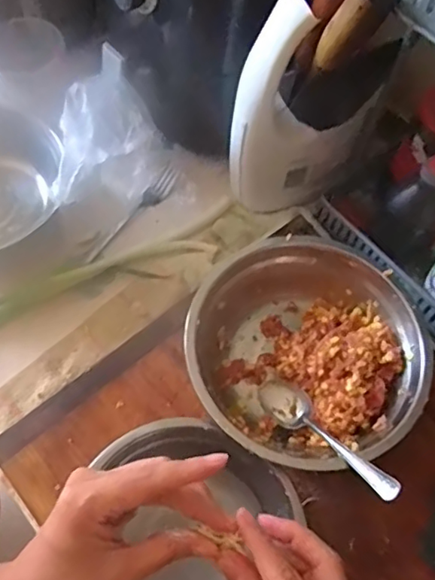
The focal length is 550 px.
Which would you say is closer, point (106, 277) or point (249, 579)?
point (249, 579)

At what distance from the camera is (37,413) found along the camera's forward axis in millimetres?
501

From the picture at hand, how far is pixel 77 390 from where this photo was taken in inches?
20.06

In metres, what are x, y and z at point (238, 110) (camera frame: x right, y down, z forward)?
(0.019, -0.170, 0.537)

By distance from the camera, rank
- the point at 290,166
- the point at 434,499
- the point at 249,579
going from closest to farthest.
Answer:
the point at 249,579 < the point at 434,499 < the point at 290,166

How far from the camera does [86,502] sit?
0.925 feet

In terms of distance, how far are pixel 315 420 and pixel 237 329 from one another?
0.115 meters

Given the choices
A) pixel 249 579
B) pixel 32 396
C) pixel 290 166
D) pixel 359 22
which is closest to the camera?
pixel 249 579

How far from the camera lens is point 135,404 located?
20.09 inches

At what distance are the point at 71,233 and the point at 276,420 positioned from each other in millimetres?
310

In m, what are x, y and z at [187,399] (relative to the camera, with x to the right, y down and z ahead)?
(-0.028, 0.103, 0.517)

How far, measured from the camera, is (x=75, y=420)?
0.498 m

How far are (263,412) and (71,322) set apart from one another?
22.5 cm

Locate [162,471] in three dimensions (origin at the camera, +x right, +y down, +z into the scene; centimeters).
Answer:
(-2.9, 9.7, 29.1)

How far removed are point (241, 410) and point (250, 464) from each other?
0.197ft

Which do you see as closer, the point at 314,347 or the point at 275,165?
the point at 314,347

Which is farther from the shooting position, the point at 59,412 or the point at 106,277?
the point at 106,277

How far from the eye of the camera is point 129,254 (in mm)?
619

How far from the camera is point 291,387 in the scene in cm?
51.0

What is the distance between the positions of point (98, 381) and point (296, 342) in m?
0.189

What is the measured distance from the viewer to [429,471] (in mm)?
498

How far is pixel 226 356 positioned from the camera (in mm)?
524

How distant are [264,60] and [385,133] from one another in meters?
0.179
